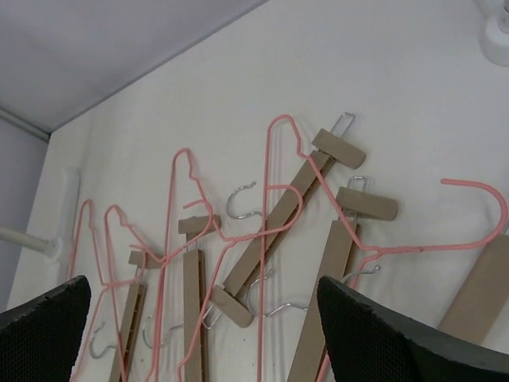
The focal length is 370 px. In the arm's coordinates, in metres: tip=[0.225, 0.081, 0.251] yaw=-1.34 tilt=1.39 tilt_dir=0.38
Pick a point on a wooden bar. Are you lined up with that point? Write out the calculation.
Wooden bar: at (134, 305)
Where the gripper would land if lowered vertically: (378, 352)
Error right in the picture ≈ -0.312 m
Error up in the picture ≈ 0.089 m
Picture right, in the arm's axes = (cos(yaw), sin(yaw)) = (cos(-1.34), sin(-1.34)) = (0.229, -0.973)
Picture up, in the arm's axes = (-sin(yaw), cos(yaw)) = (0.973, 0.229)
Move = error right × picture right + error up × picture up = -0.312 × (0.229, -0.973) + 0.089 × (0.973, 0.229) = (0.015, 0.324) m
Target = tip + move = (0.225, 0.081) + (0.015, 0.324) = (0.240, 0.405) m
Distance to move = √(0.015² + 0.324²) = 0.324 m
Lined up (within 0.02 m)? 0.324 ≥ 0.02, so no
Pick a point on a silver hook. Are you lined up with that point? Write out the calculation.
Silver hook: at (245, 187)
Where the gripper would land if lowered vertically: (378, 352)
Error right in the picture ≈ -0.124 m
Error up in the picture ≈ 0.215 m
Picture right, in the arm's axes = (cos(yaw), sin(yaw)) = (cos(-1.34), sin(-1.34)) = (0.229, -0.973)
Picture up, in the arm's axes = (-sin(yaw), cos(yaw)) = (0.973, 0.229)
Move = error right × picture right + error up × picture up = -0.124 × (0.229, -0.973) + 0.215 × (0.973, 0.229) = (0.181, 0.170) m
Target = tip + move = (0.225, 0.081) + (0.181, 0.170) = (0.406, 0.251) m
Distance to move = √(0.181² + 0.170²) = 0.248 m
Lined up (within 0.02 m)? 0.248 ≥ 0.02, so no
